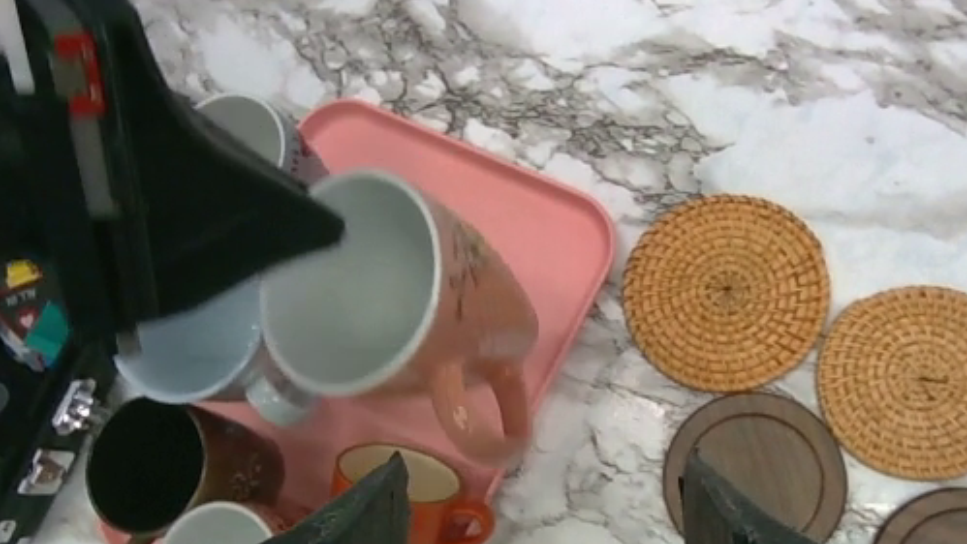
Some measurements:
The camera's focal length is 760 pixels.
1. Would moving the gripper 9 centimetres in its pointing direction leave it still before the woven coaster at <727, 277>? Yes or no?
Yes.
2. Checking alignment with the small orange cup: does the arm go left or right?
Left.
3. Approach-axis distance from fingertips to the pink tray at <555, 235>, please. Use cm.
25.7 centimetres.
